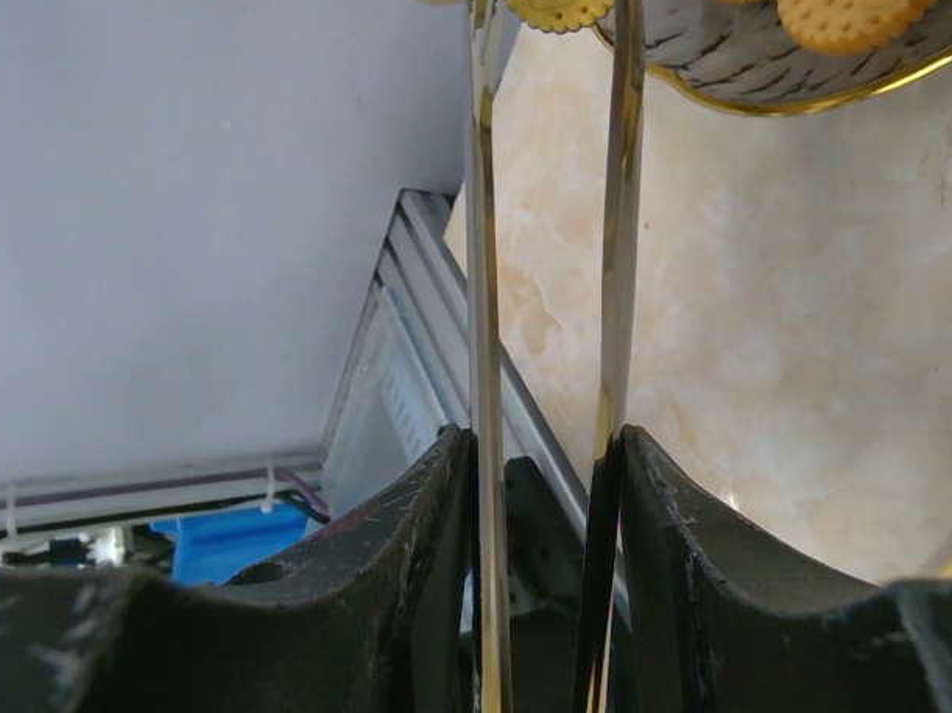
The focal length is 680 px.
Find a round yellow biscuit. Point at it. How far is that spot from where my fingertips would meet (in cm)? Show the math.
Where the fingertips would meet: pixel (549, 440), depth ≈ 14.9 cm
Round yellow biscuit: pixel (849, 8), depth ≈ 17.5 cm
Ahead = object depth - fingertip depth = 17.5 - 14.9 = 2.6 cm
Right of the fingertips ≈ 7.8 cm
Down from the fingertips ≈ -10.9 cm
Distance = √(ahead² + right² + down²) = √(2.6² + 7.8² + (-10.9)²) = 13.7 cm
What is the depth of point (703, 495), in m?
0.10
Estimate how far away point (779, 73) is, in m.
0.19
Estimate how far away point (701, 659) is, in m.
0.06
